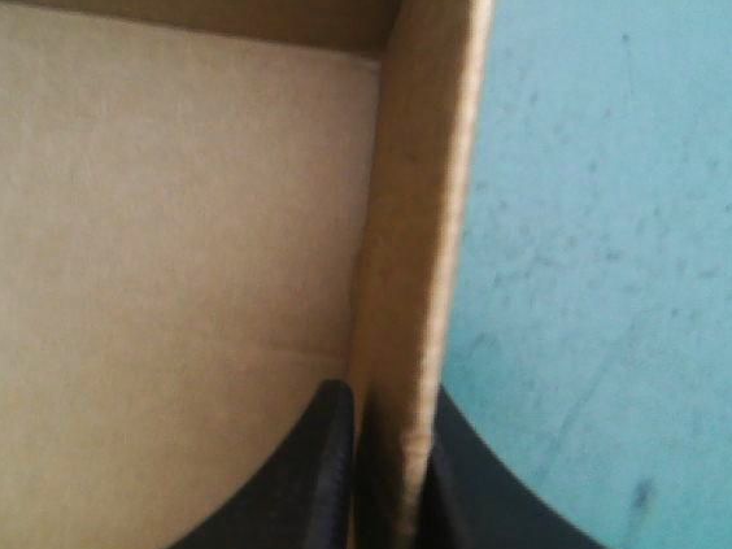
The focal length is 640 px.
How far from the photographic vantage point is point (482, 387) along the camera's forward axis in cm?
19.4

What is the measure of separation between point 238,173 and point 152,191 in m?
0.025

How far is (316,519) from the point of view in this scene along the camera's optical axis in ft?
0.249

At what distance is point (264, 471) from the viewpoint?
8.7cm

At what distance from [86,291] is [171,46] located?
0.243 feet

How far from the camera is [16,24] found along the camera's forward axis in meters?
0.180

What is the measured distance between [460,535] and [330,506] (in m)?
0.019

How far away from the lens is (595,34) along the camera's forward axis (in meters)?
0.193

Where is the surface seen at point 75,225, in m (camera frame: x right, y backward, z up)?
(-0.083, -0.185, 0.014)

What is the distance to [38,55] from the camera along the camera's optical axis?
0.591ft

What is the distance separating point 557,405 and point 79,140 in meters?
0.159

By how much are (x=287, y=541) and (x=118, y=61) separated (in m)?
0.153

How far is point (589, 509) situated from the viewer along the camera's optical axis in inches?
7.66

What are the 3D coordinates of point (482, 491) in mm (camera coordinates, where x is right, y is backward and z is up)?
(15, -82, -27)

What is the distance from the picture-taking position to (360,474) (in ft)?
0.412

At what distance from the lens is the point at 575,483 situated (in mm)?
194

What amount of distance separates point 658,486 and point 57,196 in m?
0.195

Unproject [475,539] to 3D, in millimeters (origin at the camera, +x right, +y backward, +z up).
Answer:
(12, -71, -29)
